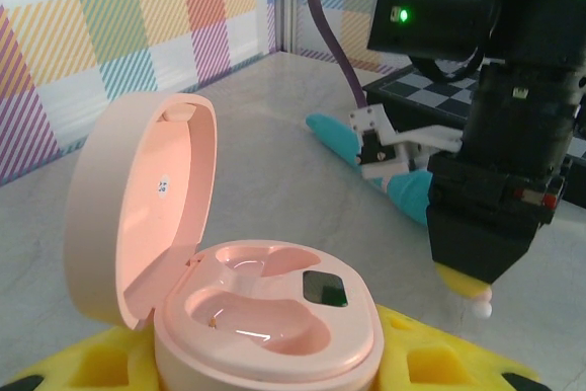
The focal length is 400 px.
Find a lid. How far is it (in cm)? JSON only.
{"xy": [144, 178], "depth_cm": 8.3}
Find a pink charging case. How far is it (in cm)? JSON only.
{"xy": [269, 335], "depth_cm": 6.8}
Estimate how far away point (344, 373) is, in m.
0.06
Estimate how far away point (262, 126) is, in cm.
54.4
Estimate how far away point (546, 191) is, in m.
0.20
